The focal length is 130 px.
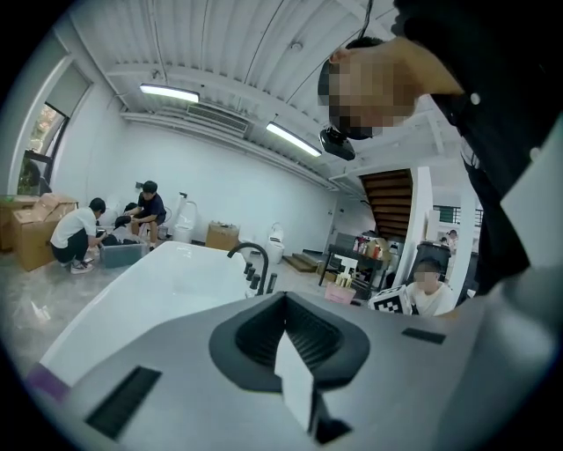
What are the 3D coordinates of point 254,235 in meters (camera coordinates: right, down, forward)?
(-0.694, 0.232, 3.452)

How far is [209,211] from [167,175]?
132.4 cm

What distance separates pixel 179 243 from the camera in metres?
1.075

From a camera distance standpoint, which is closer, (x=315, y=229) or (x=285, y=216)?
(x=285, y=216)

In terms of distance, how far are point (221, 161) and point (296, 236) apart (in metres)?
2.930

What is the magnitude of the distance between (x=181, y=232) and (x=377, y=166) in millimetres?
4047

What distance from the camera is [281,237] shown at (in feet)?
12.105

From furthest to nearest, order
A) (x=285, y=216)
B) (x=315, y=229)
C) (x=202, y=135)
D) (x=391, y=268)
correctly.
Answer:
(x=315, y=229), (x=285, y=216), (x=202, y=135), (x=391, y=268)

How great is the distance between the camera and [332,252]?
2366mm

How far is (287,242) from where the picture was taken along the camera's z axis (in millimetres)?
3915

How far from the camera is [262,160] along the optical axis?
10.747 ft

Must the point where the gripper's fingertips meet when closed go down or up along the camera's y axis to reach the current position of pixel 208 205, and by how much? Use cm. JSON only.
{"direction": "up", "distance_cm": 55.2}

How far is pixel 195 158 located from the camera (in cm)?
259.9

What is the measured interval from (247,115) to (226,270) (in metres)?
2.759

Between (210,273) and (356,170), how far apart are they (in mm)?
3351

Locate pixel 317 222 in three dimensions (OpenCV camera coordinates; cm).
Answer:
(119.8, -14.7, 432.7)

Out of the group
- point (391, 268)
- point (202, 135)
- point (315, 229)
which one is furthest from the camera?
point (315, 229)

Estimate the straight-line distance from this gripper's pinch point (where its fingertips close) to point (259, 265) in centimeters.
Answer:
285.9

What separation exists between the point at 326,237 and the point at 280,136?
11.477 ft

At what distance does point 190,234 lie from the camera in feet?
7.732

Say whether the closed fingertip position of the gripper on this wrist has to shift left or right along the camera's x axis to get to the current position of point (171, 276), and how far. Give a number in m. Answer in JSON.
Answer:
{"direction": "left", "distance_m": 0.928}

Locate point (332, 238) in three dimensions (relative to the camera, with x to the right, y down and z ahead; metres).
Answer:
(1.864, 0.418, 4.672)

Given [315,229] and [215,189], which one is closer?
[215,189]

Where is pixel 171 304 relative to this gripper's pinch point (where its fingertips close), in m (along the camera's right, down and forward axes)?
(-0.841, 0.540, 0.652)

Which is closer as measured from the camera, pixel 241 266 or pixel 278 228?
pixel 241 266

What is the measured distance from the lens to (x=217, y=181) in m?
2.897

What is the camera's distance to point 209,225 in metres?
2.316
